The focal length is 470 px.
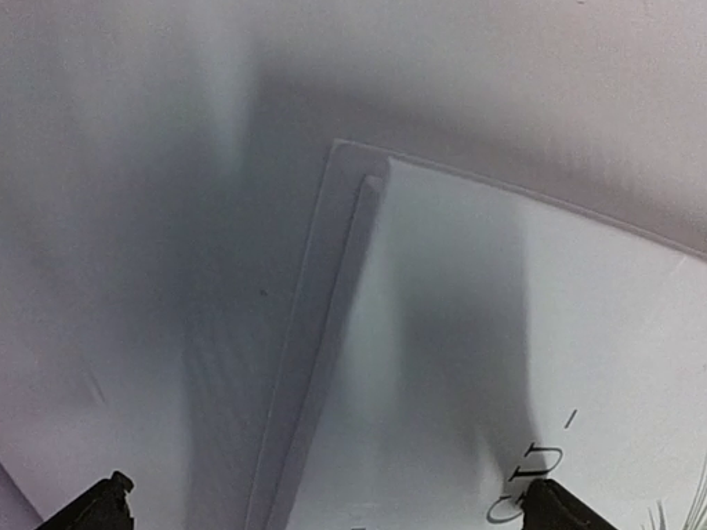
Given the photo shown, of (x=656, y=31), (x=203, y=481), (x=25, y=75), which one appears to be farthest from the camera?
(x=203, y=481)

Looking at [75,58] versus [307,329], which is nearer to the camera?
[75,58]

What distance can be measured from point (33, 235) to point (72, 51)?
0.144 ft

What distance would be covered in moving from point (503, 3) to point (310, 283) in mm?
80

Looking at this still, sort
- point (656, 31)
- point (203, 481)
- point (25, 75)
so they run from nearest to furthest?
1. point (25, 75)
2. point (656, 31)
3. point (203, 481)

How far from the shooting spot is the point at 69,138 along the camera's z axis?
8.8cm

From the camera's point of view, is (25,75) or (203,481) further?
(203,481)

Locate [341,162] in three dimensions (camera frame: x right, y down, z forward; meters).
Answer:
(-0.002, -0.022, 0.101)

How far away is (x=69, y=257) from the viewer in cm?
9.7

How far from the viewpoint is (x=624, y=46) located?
10.1cm

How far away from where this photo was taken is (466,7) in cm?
9.2

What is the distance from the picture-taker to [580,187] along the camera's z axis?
11.3cm

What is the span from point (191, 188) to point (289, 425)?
0.069 metres

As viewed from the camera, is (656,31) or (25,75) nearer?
(25,75)

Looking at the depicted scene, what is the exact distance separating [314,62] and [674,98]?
103mm

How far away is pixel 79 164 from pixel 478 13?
95 mm

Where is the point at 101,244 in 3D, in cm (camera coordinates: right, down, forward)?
(-5.8, -0.5, 9.8)

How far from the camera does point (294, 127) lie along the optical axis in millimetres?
96

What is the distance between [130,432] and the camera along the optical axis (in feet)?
0.384

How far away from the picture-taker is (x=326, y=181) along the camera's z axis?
0.334ft

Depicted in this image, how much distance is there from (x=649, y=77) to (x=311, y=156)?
0.095 m

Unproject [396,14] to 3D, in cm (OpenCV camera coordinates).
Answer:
(1.0, -5.4, 9.1)

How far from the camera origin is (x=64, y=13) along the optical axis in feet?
0.254
